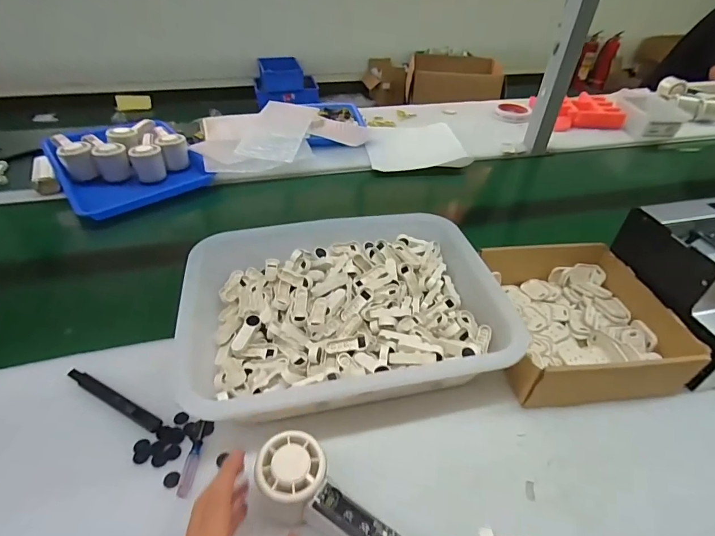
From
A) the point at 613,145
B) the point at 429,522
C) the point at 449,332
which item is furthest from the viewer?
the point at 613,145

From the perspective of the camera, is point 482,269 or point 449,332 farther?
point 482,269

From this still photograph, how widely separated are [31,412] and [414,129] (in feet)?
2.88

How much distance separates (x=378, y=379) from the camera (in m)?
0.40

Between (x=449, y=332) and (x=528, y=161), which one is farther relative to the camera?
(x=528, y=161)

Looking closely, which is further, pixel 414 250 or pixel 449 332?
pixel 414 250

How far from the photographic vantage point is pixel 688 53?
1514mm

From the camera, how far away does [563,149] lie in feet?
3.47

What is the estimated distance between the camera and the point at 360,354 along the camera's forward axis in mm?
435

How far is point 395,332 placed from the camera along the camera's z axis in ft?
1.51

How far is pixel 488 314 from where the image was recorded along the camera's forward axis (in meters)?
0.47

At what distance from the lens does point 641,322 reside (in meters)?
0.50

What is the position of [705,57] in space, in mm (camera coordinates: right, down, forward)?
(1275, -774, 1476)

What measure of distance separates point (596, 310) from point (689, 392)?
0.13 m

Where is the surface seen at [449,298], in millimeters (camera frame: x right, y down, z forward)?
(116, 39, 508)

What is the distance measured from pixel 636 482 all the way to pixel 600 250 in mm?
291

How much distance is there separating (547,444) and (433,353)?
0.15m

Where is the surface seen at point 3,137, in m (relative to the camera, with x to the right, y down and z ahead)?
(-0.820, -0.302, 0.920)

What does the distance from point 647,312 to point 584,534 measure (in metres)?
0.28

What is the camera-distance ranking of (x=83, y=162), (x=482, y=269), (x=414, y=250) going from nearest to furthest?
(x=482, y=269) < (x=414, y=250) < (x=83, y=162)

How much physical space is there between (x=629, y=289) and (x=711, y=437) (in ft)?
0.59

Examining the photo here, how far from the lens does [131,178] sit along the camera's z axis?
78.7 cm

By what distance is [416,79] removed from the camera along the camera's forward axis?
2606 mm
